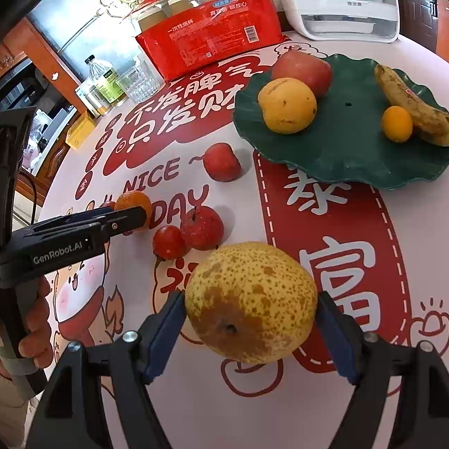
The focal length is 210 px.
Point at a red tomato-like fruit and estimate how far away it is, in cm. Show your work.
Location: (168, 242)
Endpoints: (159, 228), (176, 259)
Size in the image = √((176 − 159)² + (259 − 228)²) = 35 px
Physical size ≈ 2.8 cm
Depth = focal length × physical size / size in the image = 210 × 2.8 / 35 = 16.8 cm
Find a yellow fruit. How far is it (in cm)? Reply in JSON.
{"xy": [287, 105], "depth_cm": 14.4}
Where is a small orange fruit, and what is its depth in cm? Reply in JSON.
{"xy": [396, 123], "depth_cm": 12.7}
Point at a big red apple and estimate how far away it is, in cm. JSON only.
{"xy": [301, 70], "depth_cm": 15.2}
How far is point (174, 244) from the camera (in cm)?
15.7
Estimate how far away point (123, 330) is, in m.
0.161
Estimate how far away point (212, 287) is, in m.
0.089
